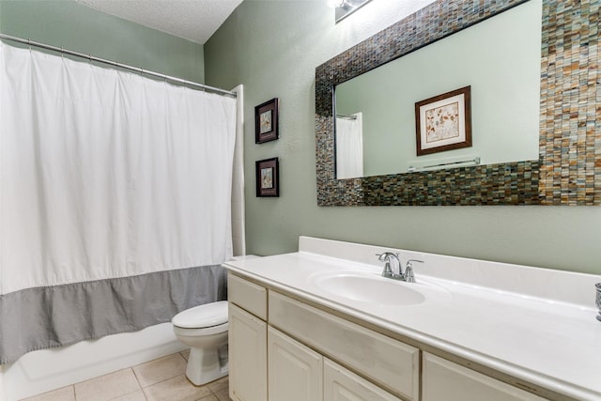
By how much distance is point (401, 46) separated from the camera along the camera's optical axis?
123 cm

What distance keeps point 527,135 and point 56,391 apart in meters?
2.72

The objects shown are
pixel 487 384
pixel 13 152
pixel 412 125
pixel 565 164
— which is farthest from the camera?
pixel 13 152

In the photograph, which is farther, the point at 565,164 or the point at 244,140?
the point at 244,140

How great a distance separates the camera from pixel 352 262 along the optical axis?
1414 millimetres

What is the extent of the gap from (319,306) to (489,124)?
0.87 m

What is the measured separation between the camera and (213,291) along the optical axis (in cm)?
225

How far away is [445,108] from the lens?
1.12 m

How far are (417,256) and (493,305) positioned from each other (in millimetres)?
351

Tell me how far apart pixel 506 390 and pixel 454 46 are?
1.12 m

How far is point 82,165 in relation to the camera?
1.76 metres

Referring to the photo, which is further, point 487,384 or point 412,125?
point 412,125

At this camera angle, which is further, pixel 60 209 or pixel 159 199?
pixel 159 199

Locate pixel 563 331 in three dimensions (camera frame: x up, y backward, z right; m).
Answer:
(-0.31, -0.67, 0.63)

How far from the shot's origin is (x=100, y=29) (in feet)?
7.65

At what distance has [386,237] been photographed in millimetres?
1317

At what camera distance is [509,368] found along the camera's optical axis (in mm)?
540

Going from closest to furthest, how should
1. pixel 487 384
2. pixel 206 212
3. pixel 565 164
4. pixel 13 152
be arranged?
pixel 487 384 < pixel 565 164 < pixel 13 152 < pixel 206 212

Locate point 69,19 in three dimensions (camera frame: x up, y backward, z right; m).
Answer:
(1.42, -2.21, -1.81)

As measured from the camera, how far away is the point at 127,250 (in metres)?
1.90

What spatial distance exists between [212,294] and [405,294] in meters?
1.65

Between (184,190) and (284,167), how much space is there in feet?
2.63

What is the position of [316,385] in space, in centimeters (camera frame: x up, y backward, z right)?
(-63, -96, 6)
